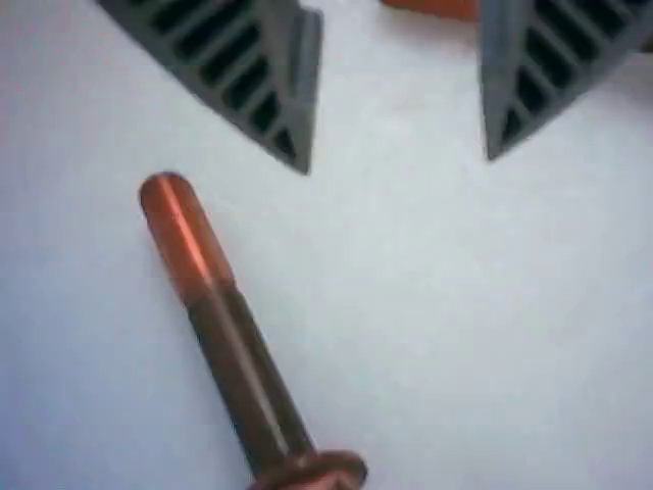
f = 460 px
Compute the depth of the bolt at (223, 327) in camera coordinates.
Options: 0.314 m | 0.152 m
0.152 m
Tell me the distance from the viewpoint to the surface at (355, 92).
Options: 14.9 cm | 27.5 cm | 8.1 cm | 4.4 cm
14.9 cm
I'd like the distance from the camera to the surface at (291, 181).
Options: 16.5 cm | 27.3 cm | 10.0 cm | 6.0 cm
16.5 cm
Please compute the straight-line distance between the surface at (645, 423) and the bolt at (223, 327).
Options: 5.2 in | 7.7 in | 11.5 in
7.7 in
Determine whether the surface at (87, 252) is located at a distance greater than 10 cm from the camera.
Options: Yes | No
Yes
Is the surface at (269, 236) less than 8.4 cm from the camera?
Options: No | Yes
No
